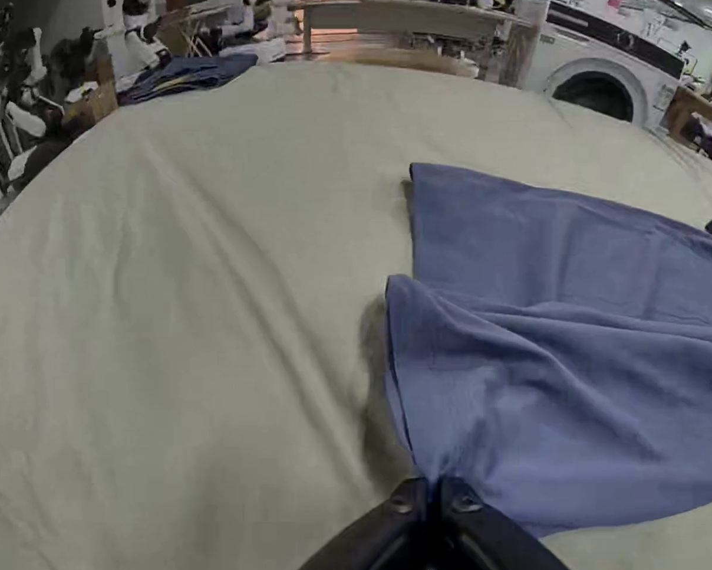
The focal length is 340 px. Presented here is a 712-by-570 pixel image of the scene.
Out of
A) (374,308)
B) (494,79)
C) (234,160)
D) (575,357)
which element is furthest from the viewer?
(494,79)

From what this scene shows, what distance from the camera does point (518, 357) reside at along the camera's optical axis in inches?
6.25

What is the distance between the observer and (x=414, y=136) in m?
0.394

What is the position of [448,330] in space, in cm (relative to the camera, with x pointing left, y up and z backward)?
(-4.8, -2.3, -17.0)

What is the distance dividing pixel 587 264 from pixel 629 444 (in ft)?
0.467

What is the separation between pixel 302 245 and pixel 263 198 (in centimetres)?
8.0

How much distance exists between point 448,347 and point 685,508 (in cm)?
18.0

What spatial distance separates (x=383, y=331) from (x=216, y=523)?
0.144m

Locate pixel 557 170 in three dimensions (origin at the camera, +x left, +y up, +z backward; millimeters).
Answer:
(-245, 155, -359)

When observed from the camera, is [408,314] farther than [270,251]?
No

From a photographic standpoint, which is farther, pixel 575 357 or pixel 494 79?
pixel 494 79

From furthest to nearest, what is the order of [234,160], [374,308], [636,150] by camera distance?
[636,150] → [234,160] → [374,308]

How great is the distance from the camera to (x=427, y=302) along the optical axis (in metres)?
0.180

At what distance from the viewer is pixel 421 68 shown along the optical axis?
1.262 m

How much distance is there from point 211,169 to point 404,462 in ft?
1.125

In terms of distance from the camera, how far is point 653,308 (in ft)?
0.598

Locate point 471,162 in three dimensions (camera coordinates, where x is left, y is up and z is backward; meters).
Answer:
(-0.124, 0.142, -0.351)

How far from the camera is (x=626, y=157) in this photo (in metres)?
0.437

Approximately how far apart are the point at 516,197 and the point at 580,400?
0.636ft

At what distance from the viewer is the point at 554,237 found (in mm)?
233

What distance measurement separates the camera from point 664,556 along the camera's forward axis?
0.083 m

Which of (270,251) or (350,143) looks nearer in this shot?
(270,251)

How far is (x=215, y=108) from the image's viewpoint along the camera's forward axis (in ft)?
1.631
